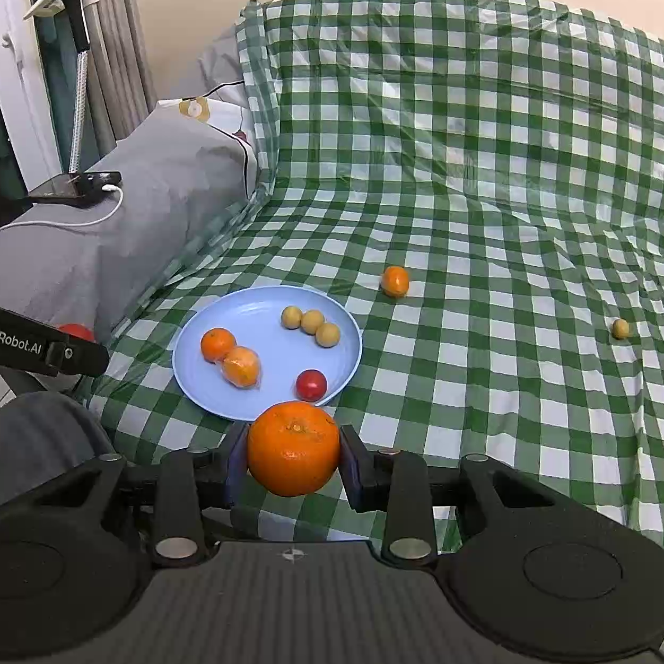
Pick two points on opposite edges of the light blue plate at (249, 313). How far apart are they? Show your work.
Physical size ~ 19.8 cm
Opposite edges: (174, 372), (358, 329)
Size in pixels = sqrt((358 - 174)**2 + (372 - 329)**2) = 189 px
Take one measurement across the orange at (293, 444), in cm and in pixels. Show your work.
Physical size ~ 3.3 cm
Opposite edges: (293, 401), (293, 496)
Size in pixels = 496 - 401 = 95 px
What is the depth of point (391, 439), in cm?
34.6
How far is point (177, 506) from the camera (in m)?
0.071
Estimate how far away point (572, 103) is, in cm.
48.5
